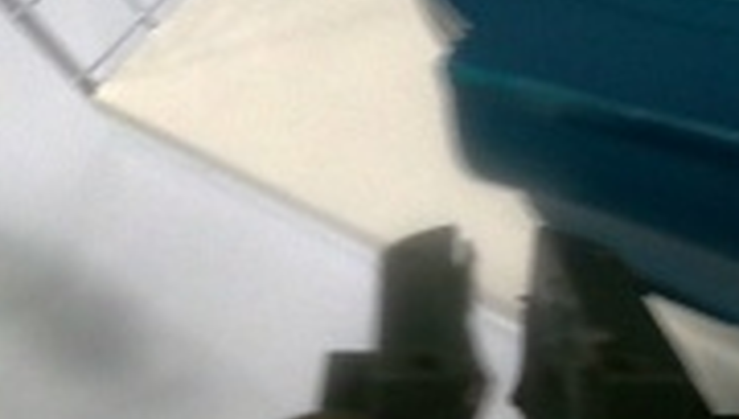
Operator: The point at (523, 269) is it farther from camera than the point at (43, 388)?
A. No B. Yes
Robot: A. No
Operator: Is it the point at (18, 6) or the point at (223, 314) that's closer to the camera?
A. the point at (223, 314) B. the point at (18, 6)
Robot: A. the point at (223, 314)
Operator: camera-to-point at (236, 162) minus camera-to-point at (351, 227)?
A. 0.141 metres B. 0.308 metres C. 0.030 metres D. 0.065 metres
Robot: C. 0.030 metres
Operator: Distance of the point at (281, 351) from the lens?
A. 0.198 metres B. 0.369 metres C. 1.291 metres D. 0.690 metres
Robot: A. 0.198 metres
